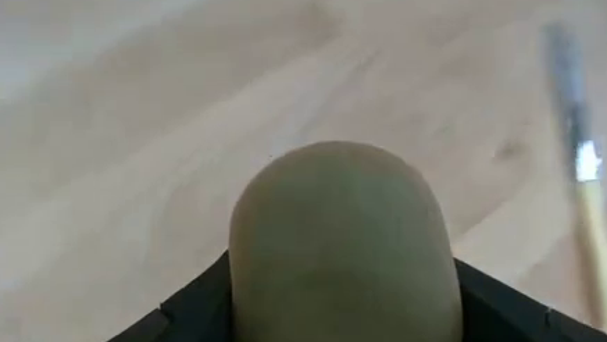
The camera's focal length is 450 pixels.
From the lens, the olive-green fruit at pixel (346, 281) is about 7.7 centimetres away.
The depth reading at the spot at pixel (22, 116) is 20.2 centimetres.
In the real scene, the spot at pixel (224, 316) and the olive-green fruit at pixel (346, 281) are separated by 2.2 centimetres, point to point.
